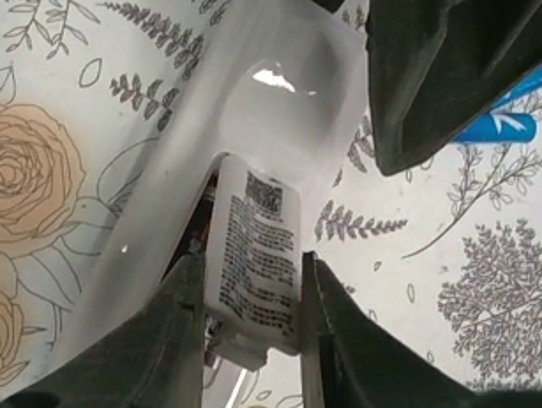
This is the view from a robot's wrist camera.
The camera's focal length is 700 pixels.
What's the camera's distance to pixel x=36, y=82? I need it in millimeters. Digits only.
183
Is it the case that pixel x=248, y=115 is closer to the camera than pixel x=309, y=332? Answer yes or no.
no
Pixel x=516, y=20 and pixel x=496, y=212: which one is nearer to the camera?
pixel x=516, y=20
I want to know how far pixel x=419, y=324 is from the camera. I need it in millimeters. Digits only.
221
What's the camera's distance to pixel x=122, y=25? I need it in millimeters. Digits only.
192
